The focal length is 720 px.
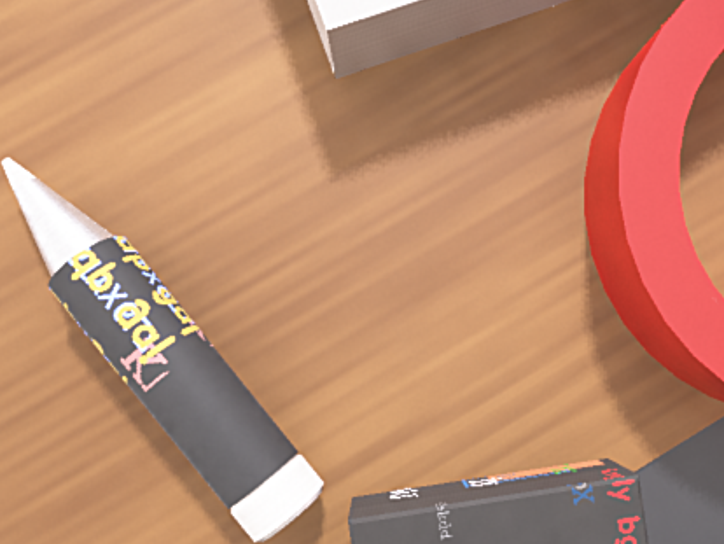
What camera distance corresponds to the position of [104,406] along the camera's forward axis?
0.159 metres

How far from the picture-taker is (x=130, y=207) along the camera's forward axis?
163 mm

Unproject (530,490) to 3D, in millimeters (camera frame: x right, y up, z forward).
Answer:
(33, -43, 135)

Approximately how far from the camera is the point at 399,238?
0.161 meters

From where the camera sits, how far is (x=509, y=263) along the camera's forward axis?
0.523 feet

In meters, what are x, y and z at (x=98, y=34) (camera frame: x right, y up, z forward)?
(-0.057, 0.052, 0.167)

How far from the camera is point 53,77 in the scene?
16.6cm

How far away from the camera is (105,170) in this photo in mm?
164

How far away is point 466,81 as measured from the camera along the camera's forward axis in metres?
0.163

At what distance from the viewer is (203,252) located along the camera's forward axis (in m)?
0.162
